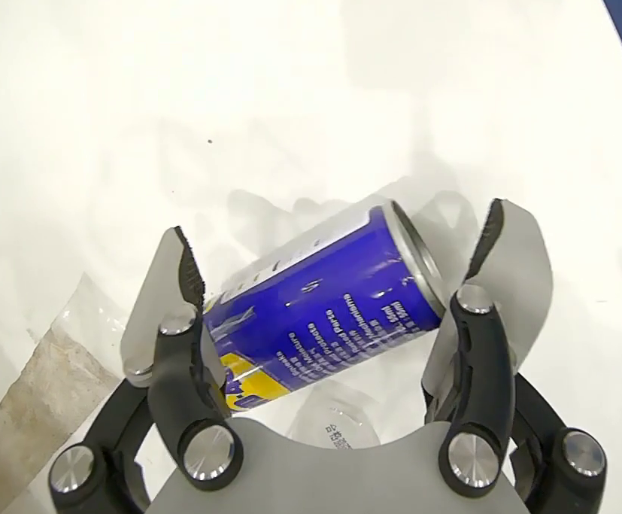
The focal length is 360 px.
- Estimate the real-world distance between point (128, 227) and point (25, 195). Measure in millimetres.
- roughly 55 mm
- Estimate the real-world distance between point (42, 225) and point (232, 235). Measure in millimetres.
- roughly 96 mm
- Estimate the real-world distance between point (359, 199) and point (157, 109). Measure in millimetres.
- roughly 87 mm
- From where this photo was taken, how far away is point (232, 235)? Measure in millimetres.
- roughly 156 mm
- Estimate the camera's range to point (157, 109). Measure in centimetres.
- roughly 14 cm
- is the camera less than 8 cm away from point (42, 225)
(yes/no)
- no
